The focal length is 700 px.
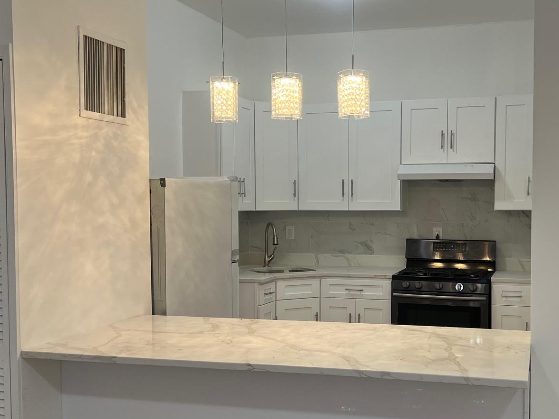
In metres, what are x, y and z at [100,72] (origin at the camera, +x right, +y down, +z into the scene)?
(-0.78, -0.60, 3.20)

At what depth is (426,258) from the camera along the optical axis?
5.61 m

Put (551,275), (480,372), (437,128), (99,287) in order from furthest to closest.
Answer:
(437,128) > (99,287) > (551,275) > (480,372)

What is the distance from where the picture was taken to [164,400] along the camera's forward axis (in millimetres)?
2837

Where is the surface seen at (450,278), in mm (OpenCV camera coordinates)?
(1238, 499, 4935)

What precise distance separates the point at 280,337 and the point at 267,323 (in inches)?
12.7

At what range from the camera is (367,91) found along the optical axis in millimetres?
3199

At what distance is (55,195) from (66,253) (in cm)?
25

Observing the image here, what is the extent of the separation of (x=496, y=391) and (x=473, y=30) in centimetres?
383

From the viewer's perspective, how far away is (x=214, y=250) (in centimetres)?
374

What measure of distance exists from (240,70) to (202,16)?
78cm

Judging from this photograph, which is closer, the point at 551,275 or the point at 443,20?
the point at 551,275

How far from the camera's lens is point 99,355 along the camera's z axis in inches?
105

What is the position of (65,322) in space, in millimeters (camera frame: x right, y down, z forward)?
(-887, 472, 2995)

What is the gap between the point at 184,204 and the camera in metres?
3.61

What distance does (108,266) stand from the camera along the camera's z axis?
3243 mm

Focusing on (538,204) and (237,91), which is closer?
(538,204)

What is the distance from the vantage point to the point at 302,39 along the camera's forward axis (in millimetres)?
5987

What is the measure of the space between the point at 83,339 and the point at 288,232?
329 cm

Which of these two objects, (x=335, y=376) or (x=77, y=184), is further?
(x=77, y=184)

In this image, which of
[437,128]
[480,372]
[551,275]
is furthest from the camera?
[437,128]

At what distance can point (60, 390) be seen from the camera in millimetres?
2998

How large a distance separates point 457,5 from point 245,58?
1937 millimetres
